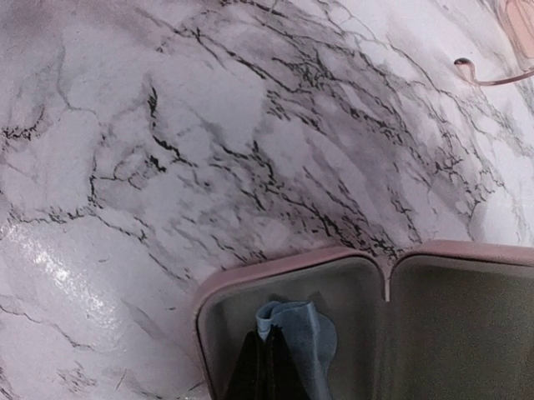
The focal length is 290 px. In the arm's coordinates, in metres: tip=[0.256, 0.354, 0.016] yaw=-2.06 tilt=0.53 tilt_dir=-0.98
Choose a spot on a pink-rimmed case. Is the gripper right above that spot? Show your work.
Pink-rimmed case: pixel (451, 337)
Going straight down, the gripper lands at: (259, 337)
Error right in the picture ≈ 0.054 m
Error up in the picture ≈ 0.005 m
Picture right, in the arm's axes = (cos(yaw), sin(yaw)) = (cos(-2.06), sin(-2.06)) = (-0.470, -0.883)
Picture up, in the arm's axes = (-sin(yaw), cos(yaw)) = (0.883, -0.470)
Move = error right × picture right + error up × picture up = 0.054 × (-0.470, -0.883) + 0.005 × (0.883, -0.470) = (-0.021, -0.050) m
New position = tip + move = (0.256, 0.354) + (-0.021, -0.050) = (0.235, 0.304) m
Length of the move = √((-0.021)² + (-0.050)²) = 0.054 m
Lined up (within 0.02 m)? 0.054 ≥ 0.02, so no
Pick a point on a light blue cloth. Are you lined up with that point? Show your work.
Light blue cloth: pixel (310, 335)
Going straight down, the gripper lands at: (259, 337)
Error right in the picture ≈ 0.015 m
Error up in the picture ≈ 0.004 m
Picture right, in the arm's axes = (cos(yaw), sin(yaw)) = (cos(-2.06), sin(-2.06)) = (-0.470, -0.883)
Picture up, in the arm's axes = (-sin(yaw), cos(yaw)) = (0.883, -0.470)
Move = error right × picture right + error up × picture up = 0.015 × (-0.470, -0.883) + 0.004 × (0.883, -0.470) = (-0.004, -0.015) m
New position = tip + move = (0.256, 0.354) + (-0.004, -0.015) = (0.252, 0.339) m
Length of the move = √((-0.004)² + (-0.015)²) = 0.016 m
Lined up (within 0.02 m)? 0.016 < 0.02, so yes
